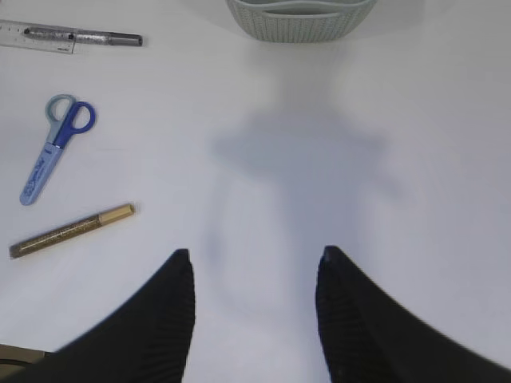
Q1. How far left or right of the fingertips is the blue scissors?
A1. Left 20.2 centimetres

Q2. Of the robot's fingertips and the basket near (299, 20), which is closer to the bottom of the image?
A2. The robot's fingertips

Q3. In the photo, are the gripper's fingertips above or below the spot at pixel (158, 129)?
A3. Below

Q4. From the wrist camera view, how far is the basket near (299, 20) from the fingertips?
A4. 28.7 centimetres

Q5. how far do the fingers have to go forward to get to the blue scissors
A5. 29.6 centimetres

